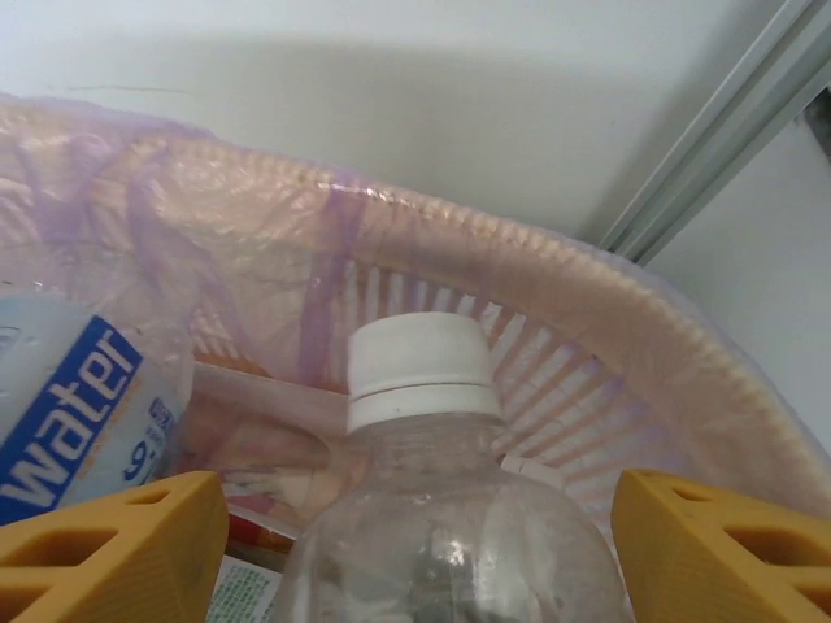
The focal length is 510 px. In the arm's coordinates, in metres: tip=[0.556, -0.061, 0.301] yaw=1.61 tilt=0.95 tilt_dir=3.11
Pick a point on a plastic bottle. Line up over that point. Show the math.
Plastic bottle: pixel (399, 526)
Spot straight below the gripper: (419, 496)
Offset right in the image ≈ -0.004 m
Offset up in the image ≈ -0.006 m
Image right, in the arm's axes = (cos(yaw), sin(yaw)) = (cos(1.61), sin(1.61)) = (-0.039, 0.999)
Image up, in the arm's axes = (-sin(yaw), cos(yaw)) = (-0.999, -0.039)
Move = offset right * image right + offset up * image up = -0.004 * (-0.039, 0.999) + (-0.006) * (-0.999, -0.039) = (0.006, -0.004) m
Target = tip + move = (0.556, -0.061) + (0.006, -0.004) = (0.562, -0.065) m
Distance to move = sqrt(0.006^2 + (-0.004)^2) = 0.007 m
Lined up already (within 0.02 m)? 0.007 < 0.02, so yes
